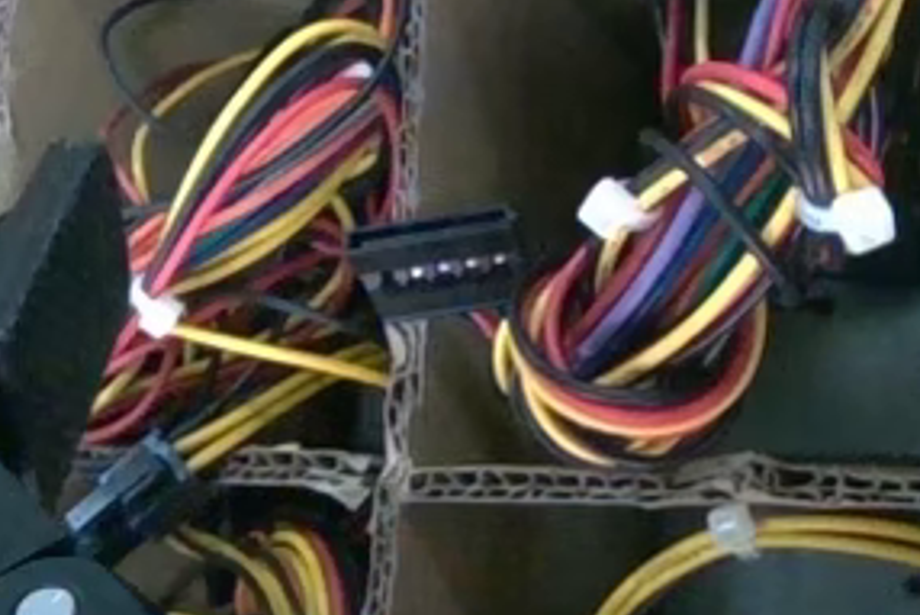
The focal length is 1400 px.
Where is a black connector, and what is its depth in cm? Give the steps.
Pixel: (439, 262)
Edge pixels: (362, 280), (524, 253)
Apparent span = sqrt((524 - 362)^2 + (280 - 253)^2) = 164 px
True span ≈ 2.2 cm
Distance = focal length * true span / apparent span = 1400 * 2.2 / 164 = 18.8 cm
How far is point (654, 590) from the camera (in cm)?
18.3
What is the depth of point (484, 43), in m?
0.21
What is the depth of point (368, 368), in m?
0.20
